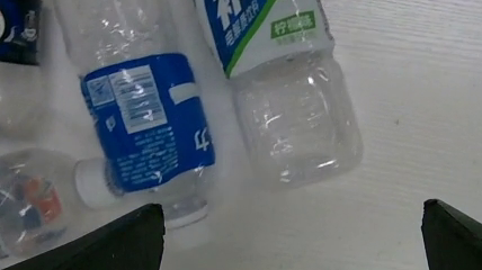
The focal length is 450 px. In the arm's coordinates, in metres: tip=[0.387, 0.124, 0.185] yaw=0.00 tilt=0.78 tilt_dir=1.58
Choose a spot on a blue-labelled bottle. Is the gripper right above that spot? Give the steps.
Blue-labelled bottle: pixel (140, 89)
Where the gripper would land: (303, 163)
Offset right in the picture ≈ -0.084 m
Offset up in the picture ≈ 0.046 m
Picture right, in the arm's axes = (cos(yaw), sin(yaw)) = (cos(0.00), sin(0.00)) = (1.000, 0.000)
Picture up, in the arm's axes = (-sin(yaw), cos(yaw)) = (0.000, 1.000)
Move = offset right * picture right + offset up * picture up = -0.084 * (1.000, 0.000) + 0.046 * (0.000, 1.000) = (-0.084, 0.046) m
New position = tip + move = (0.387, 0.124) + (-0.084, 0.046) = (0.303, 0.170) m
Length of the move = sqrt((-0.084)^2 + 0.046^2) = 0.096 m
Lined up (within 0.02 m)? 0.096 >= 0.02, so no
